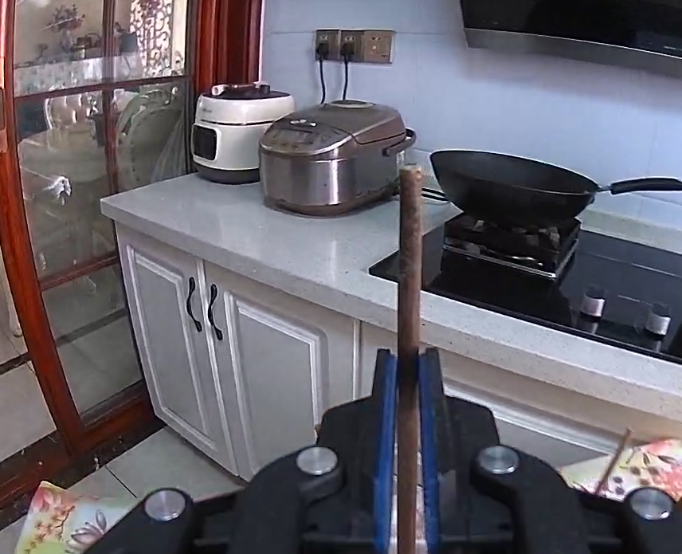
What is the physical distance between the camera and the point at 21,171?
3.476 ft

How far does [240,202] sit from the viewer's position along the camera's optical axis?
1.130 meters

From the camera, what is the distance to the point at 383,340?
753 mm

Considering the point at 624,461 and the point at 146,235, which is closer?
the point at 624,461

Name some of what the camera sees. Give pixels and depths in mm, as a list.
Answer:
- counter (268, 231): 957 mm
- brown chopstick (409, 279): 124 mm

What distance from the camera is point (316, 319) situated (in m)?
0.827

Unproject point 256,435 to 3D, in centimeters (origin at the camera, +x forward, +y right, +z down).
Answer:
(110.5, -20.3, 37.1)

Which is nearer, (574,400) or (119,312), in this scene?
(574,400)

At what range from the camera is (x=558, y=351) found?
57.6cm

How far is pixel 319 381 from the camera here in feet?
2.907

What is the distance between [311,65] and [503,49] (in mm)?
601

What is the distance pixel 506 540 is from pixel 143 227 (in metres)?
1.091

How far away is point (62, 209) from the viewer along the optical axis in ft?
3.954

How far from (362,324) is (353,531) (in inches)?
27.68

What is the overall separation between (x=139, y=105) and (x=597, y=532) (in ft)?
4.988

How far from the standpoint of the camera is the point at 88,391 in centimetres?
141.6

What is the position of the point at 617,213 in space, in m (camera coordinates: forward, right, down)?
(0.981, 0.621, -0.140)

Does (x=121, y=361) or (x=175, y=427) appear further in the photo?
(x=121, y=361)
